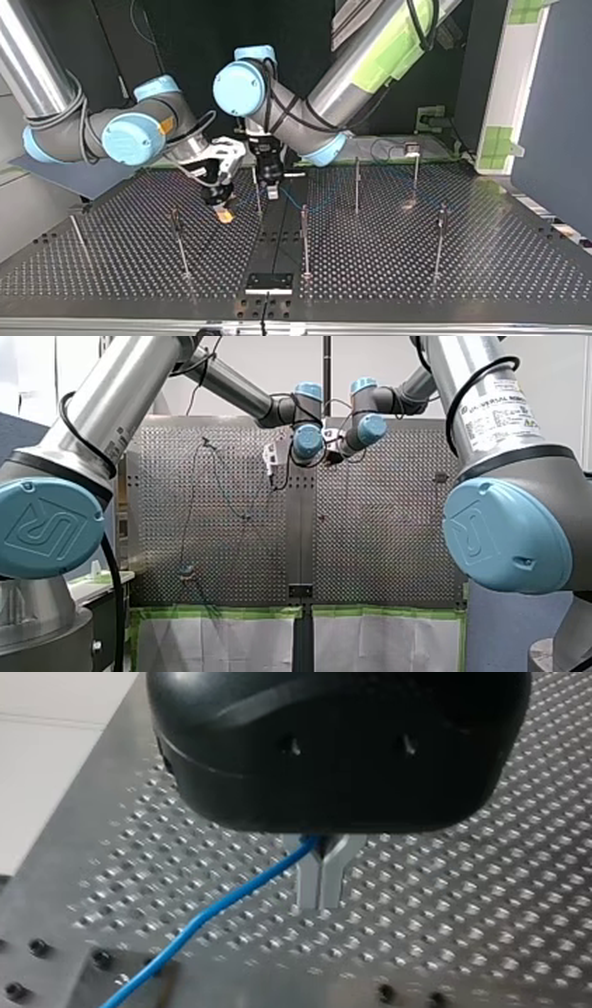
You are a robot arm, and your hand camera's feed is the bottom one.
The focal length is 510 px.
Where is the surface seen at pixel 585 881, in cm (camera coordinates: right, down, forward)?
(21.1, 3.0, 38.1)

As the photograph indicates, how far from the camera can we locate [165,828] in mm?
388

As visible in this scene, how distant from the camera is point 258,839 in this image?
1.270 ft

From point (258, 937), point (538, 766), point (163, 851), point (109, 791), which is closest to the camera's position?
point (258, 937)

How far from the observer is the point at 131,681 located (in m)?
1.448

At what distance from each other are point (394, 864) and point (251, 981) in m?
0.141

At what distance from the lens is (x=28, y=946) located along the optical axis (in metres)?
0.306

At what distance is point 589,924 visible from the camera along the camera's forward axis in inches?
14.07

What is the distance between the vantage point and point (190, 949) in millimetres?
316

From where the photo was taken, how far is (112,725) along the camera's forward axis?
0.473 m

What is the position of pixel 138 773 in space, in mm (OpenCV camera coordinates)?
(-131, -56, 430)

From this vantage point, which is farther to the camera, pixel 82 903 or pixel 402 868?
pixel 402 868

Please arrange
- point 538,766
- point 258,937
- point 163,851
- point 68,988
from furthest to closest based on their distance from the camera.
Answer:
point 538,766, point 163,851, point 258,937, point 68,988

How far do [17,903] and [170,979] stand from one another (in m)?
0.118

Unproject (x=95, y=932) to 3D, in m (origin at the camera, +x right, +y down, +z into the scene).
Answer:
(-0.126, 0.058, 0.320)

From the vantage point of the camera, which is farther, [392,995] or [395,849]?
[395,849]

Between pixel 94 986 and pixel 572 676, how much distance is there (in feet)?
1.909

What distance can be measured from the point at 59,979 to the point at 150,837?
0.405ft

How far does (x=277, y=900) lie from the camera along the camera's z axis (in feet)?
1.144

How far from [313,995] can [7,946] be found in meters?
0.189

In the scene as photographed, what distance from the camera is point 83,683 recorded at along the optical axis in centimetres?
147.2

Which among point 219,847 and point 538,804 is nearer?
point 219,847

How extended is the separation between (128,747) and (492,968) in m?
0.339
